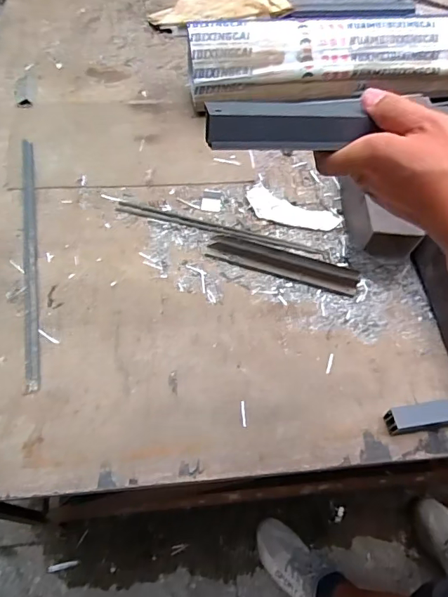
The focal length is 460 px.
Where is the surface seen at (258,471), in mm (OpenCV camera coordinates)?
(41, 203, 539)

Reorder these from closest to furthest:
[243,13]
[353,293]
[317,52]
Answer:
[353,293], [317,52], [243,13]

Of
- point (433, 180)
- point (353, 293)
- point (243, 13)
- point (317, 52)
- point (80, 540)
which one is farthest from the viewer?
point (80, 540)

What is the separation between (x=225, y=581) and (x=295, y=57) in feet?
3.727

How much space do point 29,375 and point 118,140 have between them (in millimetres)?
443

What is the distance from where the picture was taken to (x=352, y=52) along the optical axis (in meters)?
0.811

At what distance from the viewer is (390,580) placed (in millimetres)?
1098

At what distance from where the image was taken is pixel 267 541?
108.9 centimetres

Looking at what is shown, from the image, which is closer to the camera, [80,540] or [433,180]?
[433,180]

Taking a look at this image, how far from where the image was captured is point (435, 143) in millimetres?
318

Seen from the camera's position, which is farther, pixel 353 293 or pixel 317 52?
pixel 317 52

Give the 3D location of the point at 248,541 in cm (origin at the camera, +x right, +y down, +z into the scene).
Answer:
(6.0, 59.9, 113.4)

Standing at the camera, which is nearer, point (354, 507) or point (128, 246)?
point (128, 246)

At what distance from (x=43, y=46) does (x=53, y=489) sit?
0.849m

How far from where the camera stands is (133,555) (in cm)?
110.4

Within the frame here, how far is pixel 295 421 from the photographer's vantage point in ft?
1.895

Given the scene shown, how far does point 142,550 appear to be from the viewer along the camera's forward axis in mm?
1105

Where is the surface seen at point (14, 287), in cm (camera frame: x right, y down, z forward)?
(-29.7, -1.5, 65.2)

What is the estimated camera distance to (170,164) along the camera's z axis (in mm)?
784

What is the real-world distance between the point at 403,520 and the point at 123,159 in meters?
1.085

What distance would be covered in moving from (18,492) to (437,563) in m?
1.055

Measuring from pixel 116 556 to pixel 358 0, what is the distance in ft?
4.600

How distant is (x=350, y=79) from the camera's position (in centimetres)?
82.6
